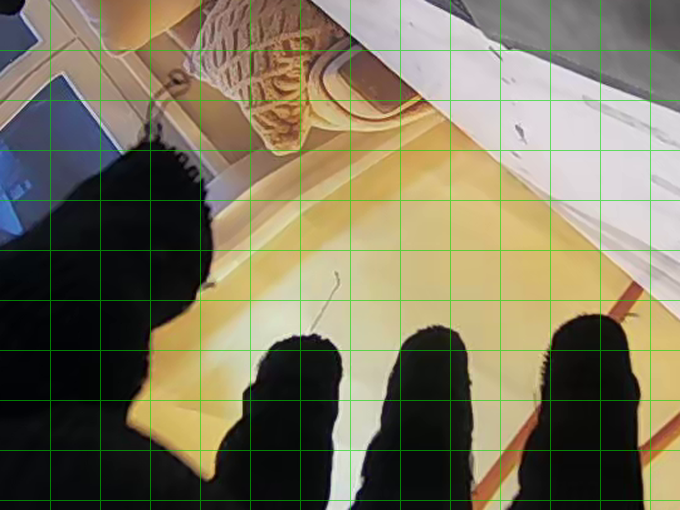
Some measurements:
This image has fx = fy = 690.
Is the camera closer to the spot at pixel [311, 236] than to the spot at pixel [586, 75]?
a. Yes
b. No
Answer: b. No
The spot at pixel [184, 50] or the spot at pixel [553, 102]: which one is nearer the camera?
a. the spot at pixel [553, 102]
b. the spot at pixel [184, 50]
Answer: a. the spot at pixel [553, 102]
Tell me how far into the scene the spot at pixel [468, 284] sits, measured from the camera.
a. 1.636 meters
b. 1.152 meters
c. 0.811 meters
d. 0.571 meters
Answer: d. 0.571 meters
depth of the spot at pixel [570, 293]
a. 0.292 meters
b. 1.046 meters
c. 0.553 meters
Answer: c. 0.553 meters
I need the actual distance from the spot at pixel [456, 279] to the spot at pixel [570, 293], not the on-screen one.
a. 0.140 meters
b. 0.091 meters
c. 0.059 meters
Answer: b. 0.091 meters
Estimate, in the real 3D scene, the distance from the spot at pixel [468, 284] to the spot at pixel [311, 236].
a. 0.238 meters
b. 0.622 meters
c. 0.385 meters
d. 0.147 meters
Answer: d. 0.147 meters
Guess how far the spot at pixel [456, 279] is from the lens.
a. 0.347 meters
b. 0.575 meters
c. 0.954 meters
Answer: b. 0.575 meters
